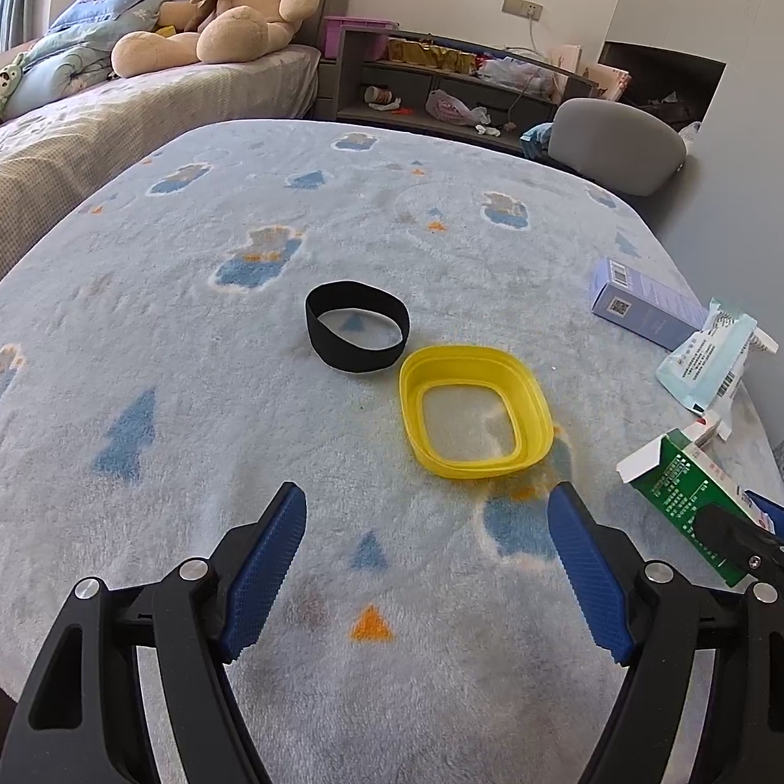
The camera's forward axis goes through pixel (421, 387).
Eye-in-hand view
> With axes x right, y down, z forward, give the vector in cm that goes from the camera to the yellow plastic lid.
(0.2, -1.5, 20.5)
